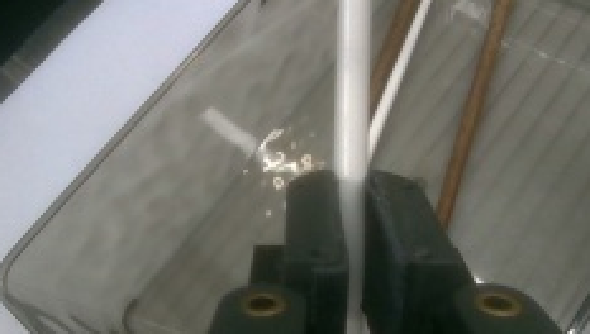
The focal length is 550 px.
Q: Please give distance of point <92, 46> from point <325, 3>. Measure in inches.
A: 6.1 inches.
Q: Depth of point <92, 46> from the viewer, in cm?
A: 32.7 centimeters.
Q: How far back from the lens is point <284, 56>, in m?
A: 0.246 meters.
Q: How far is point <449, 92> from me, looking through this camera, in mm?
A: 253 millimeters.
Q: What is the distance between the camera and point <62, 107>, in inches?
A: 12.3 inches.
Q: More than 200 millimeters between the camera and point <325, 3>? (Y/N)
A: Y.
